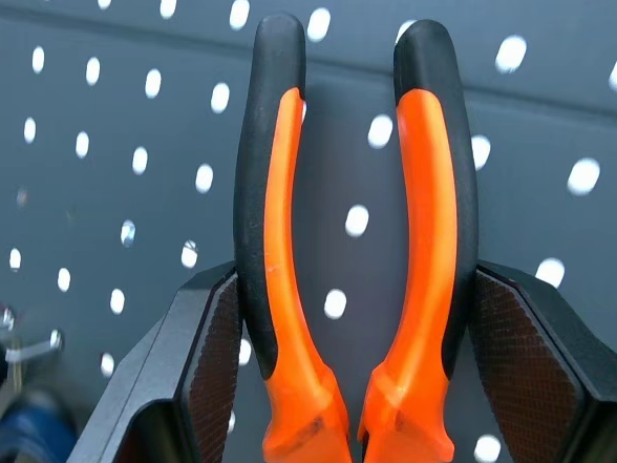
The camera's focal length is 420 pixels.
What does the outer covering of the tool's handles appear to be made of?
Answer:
The covering appears to be made of plastic or rubber.
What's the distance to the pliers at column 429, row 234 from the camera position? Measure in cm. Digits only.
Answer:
8.6
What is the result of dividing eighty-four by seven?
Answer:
Twelve
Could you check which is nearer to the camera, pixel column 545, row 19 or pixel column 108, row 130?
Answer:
pixel column 545, row 19
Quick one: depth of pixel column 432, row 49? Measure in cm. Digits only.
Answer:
9.1
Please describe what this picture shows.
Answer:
The picture shows a hand tool with black and orange handles positioned between two gripper fingers, in front of a dark grey board perforated with holes.
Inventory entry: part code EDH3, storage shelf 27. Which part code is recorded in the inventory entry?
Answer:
The recorded part code is EDH3.
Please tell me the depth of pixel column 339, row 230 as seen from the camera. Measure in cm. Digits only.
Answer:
11.2
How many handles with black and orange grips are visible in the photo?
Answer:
There are two such handles.
